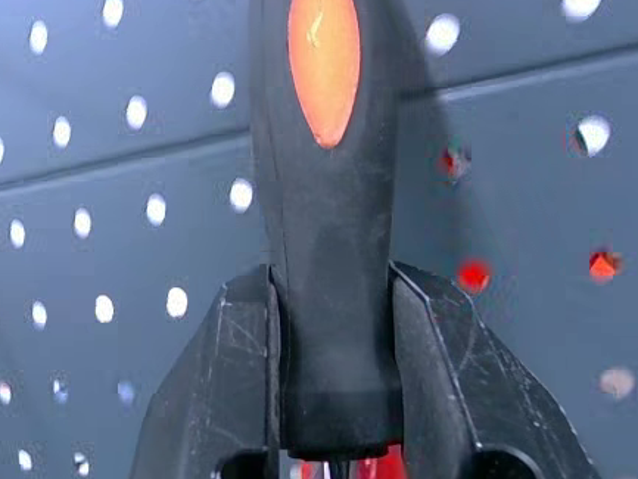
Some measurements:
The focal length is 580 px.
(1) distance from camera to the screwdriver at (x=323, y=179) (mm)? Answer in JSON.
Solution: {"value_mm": 87}
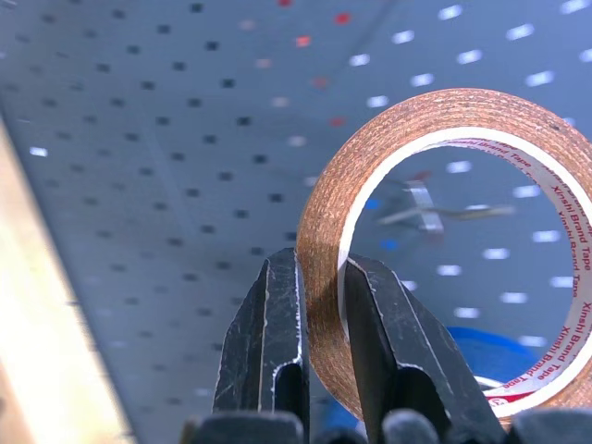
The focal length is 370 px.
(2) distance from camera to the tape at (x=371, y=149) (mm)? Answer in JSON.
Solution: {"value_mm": 100}
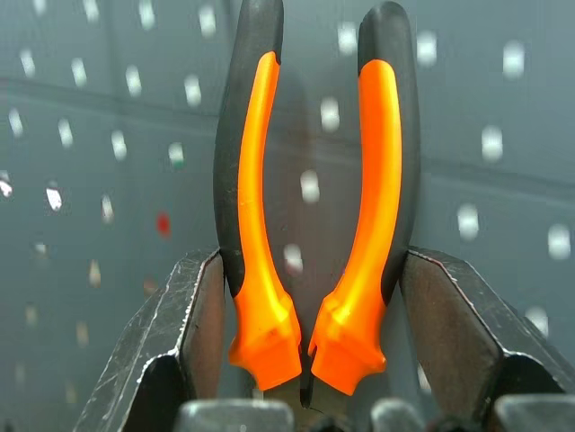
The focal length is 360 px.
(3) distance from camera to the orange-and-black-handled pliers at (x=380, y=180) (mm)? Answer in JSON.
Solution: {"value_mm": 88}
